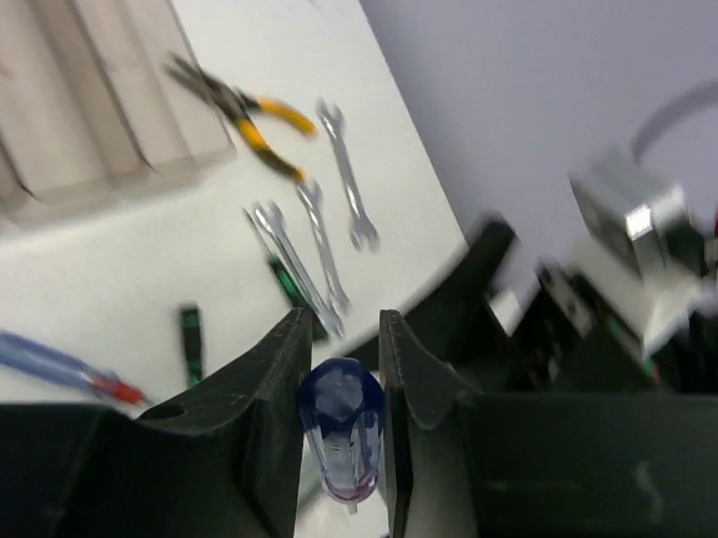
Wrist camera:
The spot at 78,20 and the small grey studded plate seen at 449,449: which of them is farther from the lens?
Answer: Can't see any small grey studded plate.
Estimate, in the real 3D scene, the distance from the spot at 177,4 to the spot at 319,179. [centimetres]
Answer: About 21.6 cm.
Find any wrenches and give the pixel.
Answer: 349,184
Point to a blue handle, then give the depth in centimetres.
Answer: 341,425, 10.9 cm
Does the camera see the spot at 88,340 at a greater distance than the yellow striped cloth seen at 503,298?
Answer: Not in view.
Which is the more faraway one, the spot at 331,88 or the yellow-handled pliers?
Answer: The spot at 331,88.
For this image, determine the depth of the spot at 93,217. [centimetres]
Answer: About 37.0 cm.
